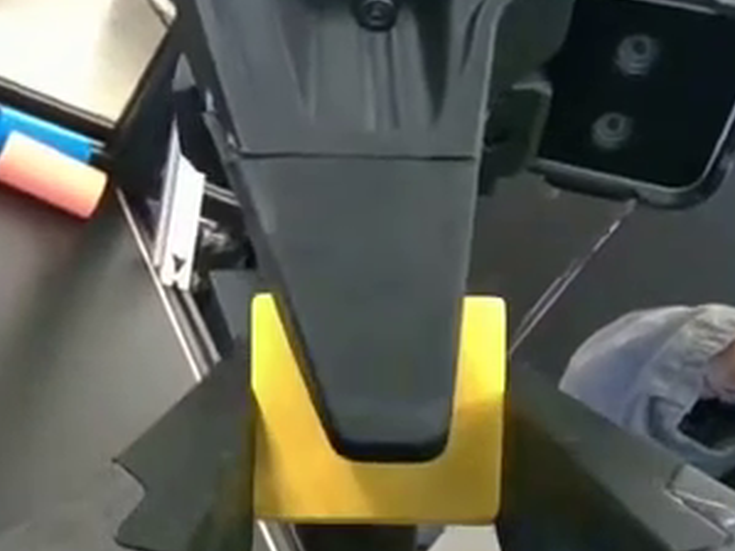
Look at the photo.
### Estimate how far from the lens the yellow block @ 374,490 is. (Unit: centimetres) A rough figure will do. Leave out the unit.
10

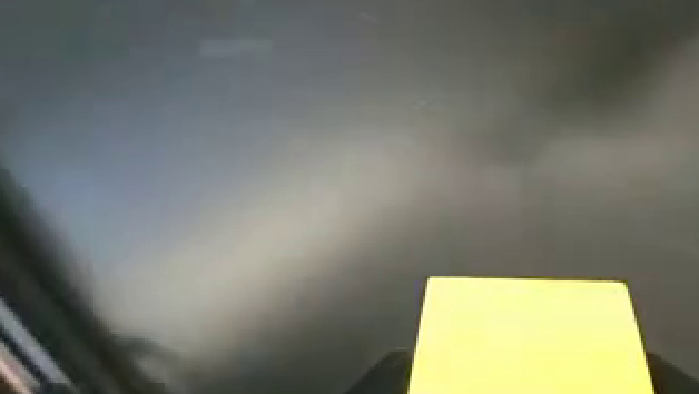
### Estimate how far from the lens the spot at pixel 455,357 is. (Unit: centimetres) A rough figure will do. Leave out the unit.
9

